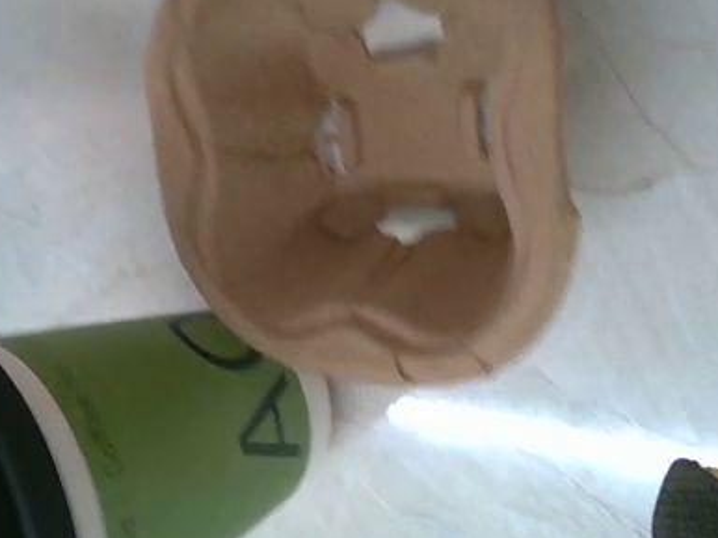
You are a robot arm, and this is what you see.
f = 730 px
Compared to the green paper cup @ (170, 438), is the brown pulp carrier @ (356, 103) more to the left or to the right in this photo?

right

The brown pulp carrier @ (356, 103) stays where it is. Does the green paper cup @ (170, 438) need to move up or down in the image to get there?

up

